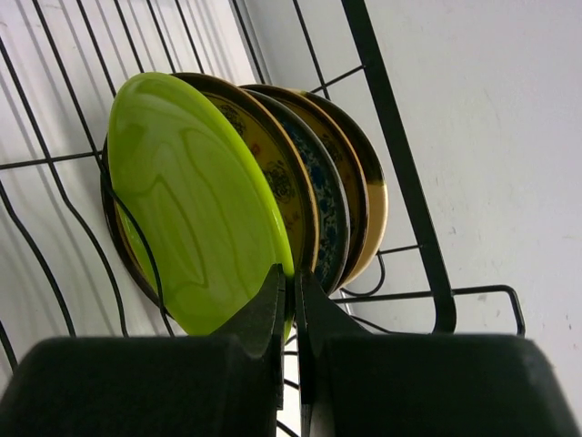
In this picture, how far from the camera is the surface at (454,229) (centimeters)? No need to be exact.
About 38 cm from the camera.

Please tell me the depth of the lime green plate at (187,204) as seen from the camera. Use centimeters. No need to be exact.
Its depth is about 18 cm.

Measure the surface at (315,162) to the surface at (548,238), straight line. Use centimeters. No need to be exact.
I get 28 cm.

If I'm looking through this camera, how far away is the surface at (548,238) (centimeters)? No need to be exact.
34 cm.

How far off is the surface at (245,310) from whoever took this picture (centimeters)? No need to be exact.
That's 10 cm.

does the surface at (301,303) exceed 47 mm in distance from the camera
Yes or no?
Yes.

